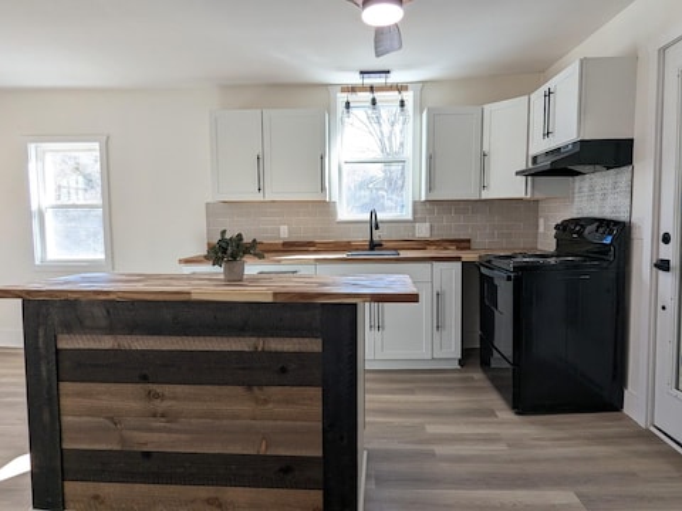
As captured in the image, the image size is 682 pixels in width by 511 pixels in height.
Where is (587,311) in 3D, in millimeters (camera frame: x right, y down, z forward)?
(1526, 347, 2772)

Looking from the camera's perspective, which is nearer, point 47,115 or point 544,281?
point 544,281

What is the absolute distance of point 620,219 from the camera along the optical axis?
2806 mm

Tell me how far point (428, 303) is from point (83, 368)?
247 centimetres

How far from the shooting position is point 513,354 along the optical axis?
283cm

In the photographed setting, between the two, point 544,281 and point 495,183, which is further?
point 495,183

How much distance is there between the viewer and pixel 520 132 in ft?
11.7

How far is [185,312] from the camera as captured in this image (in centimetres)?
181

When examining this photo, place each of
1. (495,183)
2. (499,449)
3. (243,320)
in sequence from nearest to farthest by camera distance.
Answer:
(243,320) → (499,449) → (495,183)

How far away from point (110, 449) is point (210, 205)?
2.82 metres

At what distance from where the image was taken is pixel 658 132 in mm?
2441

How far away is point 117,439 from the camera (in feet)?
6.24

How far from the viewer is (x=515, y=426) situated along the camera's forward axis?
268 centimetres

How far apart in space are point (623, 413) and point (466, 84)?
9.65 ft

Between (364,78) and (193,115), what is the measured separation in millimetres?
1657

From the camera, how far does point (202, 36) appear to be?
10.3 ft

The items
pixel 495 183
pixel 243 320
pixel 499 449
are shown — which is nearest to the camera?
pixel 243 320

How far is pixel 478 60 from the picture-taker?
11.9 ft

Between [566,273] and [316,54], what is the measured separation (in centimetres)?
238

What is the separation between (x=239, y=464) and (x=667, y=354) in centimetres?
227

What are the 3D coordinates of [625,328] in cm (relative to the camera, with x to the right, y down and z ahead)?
(177, 45, 278)

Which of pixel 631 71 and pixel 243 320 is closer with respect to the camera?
pixel 243 320

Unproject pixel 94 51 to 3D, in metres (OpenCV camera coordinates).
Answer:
(-1.83, -1.51, 3.41)
